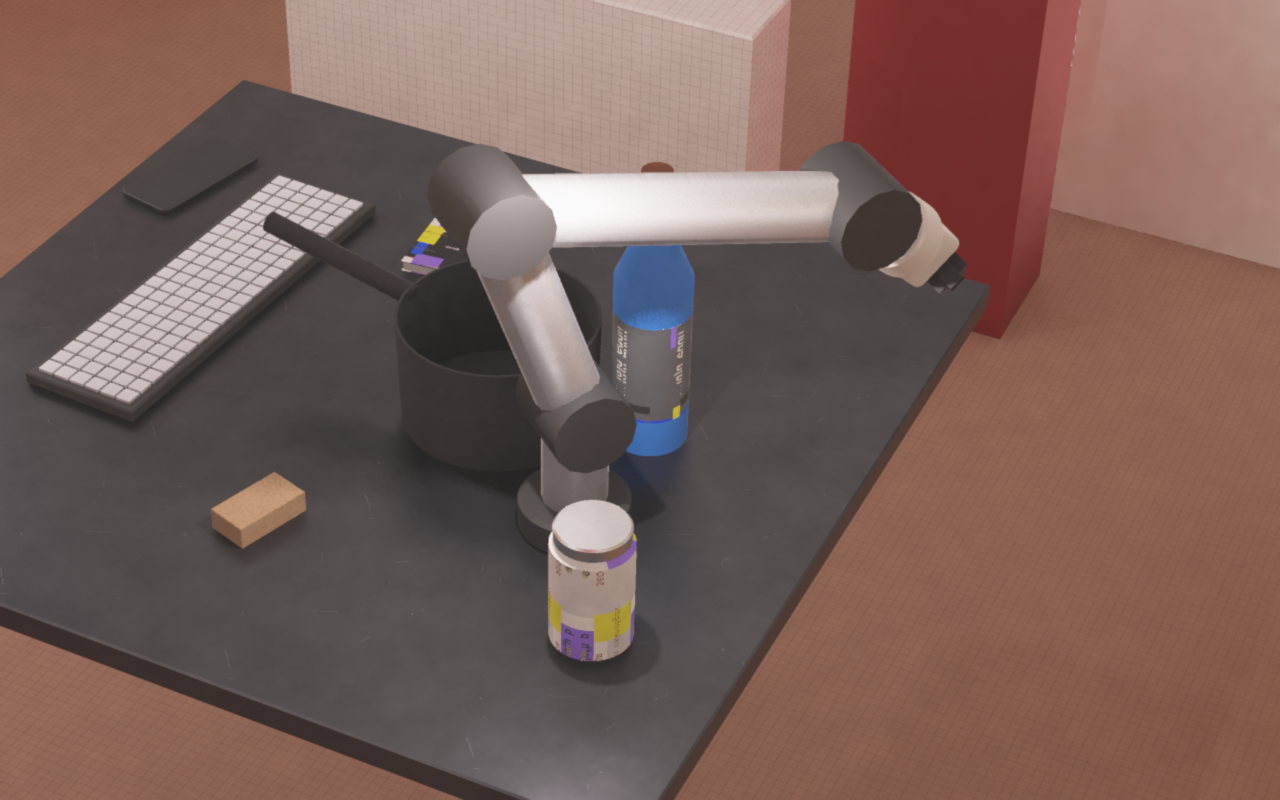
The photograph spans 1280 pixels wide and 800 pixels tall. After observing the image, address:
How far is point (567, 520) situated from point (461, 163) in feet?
1.04

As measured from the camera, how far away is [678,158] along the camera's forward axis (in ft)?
12.23

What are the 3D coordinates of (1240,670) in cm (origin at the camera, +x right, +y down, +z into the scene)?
(80.8, 36.4, 330.3)

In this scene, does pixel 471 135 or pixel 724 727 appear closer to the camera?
pixel 724 727

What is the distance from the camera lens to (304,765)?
10.237 ft

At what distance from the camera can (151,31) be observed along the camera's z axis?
4.62 metres

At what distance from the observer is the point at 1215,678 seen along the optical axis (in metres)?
3.29

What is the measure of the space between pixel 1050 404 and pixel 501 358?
1.49 m

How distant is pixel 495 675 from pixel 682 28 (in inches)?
65.76

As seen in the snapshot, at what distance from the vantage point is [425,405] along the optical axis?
2.34m

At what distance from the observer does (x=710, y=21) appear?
3.59 m

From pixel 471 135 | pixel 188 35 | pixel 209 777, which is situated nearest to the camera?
pixel 209 777

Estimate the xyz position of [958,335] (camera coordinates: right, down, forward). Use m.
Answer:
(0.331, -0.067, 2.555)

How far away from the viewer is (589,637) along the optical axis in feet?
6.96

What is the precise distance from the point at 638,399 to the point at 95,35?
257.4 centimetres

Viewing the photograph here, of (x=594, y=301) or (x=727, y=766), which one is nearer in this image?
(x=594, y=301)

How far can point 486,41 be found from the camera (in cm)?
376.5
